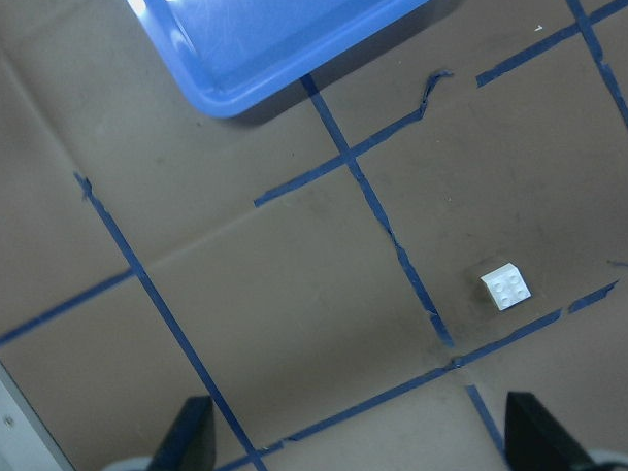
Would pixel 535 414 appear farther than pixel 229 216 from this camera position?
No

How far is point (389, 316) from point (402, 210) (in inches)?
4.26

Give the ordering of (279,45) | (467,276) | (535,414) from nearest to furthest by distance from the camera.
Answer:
(535,414)
(279,45)
(467,276)

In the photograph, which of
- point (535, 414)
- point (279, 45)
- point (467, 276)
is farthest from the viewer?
point (467, 276)

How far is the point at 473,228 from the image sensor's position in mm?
460

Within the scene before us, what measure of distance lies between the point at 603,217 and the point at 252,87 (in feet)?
1.15

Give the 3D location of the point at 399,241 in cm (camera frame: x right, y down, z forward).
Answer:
(8.4, 0.6, 46.7)

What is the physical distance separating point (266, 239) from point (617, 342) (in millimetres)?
363

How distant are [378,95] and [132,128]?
9.33 inches

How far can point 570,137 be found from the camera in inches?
17.26

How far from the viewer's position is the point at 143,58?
1.480 feet

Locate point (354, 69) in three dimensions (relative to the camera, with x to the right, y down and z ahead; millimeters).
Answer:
(37, -153, 440)

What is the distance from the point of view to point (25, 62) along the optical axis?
1.507 ft

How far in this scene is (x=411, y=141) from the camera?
449 mm

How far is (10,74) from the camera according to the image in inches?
18.21

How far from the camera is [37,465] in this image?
0.53 meters

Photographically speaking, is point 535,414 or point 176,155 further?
point 176,155

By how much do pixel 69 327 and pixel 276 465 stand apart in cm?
26.5

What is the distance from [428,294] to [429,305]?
0.039 ft

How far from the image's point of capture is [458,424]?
0.50 meters

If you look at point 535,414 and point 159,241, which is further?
point 159,241

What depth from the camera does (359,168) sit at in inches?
17.97

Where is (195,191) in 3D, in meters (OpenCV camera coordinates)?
(-0.116, -0.043, 0.471)
